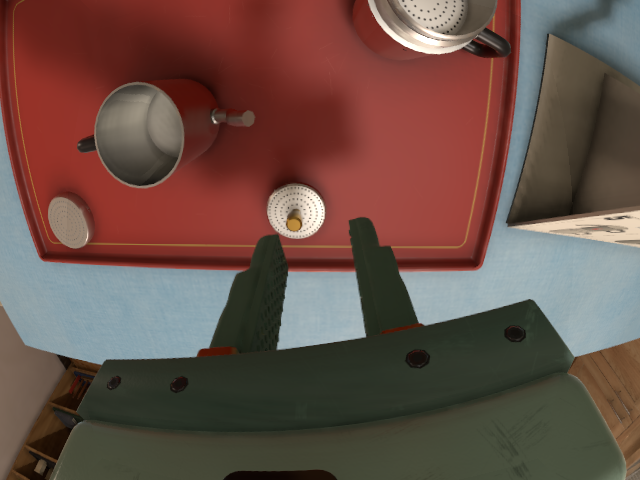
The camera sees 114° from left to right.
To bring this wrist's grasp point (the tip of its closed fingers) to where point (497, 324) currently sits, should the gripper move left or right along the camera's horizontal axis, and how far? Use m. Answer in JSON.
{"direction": "right", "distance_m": 0.038}

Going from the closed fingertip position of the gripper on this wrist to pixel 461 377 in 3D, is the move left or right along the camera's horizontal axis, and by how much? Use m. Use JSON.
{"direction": "right", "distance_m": 0.026}

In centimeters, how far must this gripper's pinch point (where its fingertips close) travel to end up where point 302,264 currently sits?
14.0

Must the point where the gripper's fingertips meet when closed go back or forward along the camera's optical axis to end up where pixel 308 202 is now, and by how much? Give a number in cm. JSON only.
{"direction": "forward", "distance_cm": 10.9}

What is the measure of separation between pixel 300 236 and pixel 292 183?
0.047m

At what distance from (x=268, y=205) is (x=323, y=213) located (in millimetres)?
46

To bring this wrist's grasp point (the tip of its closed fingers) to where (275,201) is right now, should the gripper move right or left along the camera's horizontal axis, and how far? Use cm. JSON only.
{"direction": "left", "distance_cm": 3.5}

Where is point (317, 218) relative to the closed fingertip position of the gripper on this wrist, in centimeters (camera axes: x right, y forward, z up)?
(-0.1, 11.6, 2.0)

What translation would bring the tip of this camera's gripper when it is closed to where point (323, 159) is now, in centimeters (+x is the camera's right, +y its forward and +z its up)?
(0.4, 10.0, 6.7)

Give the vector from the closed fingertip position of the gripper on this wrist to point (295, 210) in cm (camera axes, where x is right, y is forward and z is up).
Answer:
(-1.9, 10.8, 2.6)

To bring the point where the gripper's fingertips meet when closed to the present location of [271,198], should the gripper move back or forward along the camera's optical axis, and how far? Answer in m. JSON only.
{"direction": "forward", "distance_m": 0.108}

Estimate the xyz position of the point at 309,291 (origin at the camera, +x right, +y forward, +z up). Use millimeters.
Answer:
(-11, 322, -52)

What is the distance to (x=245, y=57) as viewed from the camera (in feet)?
0.701

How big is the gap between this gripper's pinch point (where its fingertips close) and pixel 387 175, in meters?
0.132

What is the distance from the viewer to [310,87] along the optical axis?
0.740ft

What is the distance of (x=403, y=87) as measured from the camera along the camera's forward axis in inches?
8.83

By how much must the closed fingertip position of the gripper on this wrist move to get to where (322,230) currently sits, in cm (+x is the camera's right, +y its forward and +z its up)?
(0.3, 13.0, 1.0)

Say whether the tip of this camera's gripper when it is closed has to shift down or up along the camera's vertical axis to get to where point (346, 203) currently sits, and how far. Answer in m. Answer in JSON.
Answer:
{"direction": "up", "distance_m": 0.033}

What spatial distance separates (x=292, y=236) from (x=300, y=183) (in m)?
0.047

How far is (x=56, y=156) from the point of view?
0.796 feet
